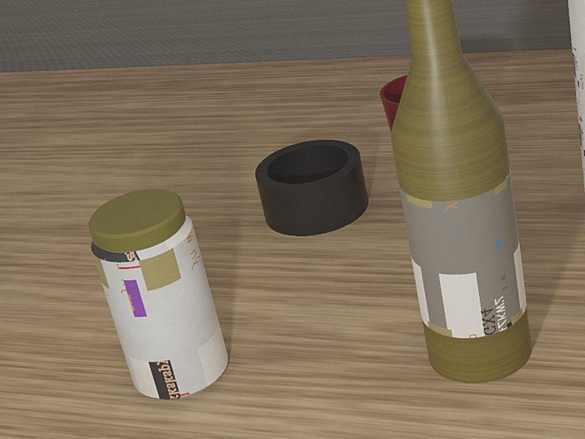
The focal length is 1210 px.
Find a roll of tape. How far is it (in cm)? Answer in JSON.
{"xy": [314, 198], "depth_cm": 108.0}
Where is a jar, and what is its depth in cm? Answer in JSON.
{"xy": [158, 293], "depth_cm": 86.8}
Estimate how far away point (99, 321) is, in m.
1.04
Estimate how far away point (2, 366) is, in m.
1.01
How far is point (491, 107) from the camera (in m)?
0.79
